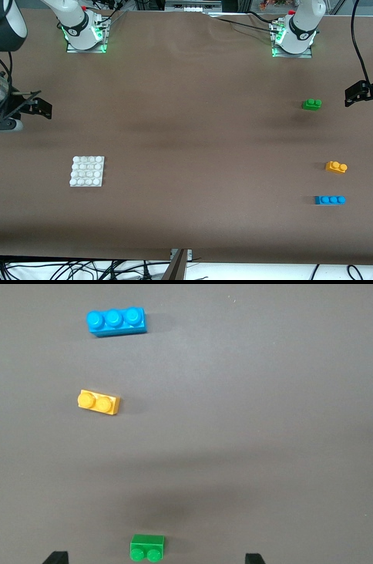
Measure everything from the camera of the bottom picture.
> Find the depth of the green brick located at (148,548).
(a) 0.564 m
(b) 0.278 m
(a) 0.564 m
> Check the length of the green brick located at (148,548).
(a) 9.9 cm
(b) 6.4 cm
(b) 6.4 cm
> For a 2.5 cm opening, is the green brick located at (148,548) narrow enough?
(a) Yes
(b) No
(b) No
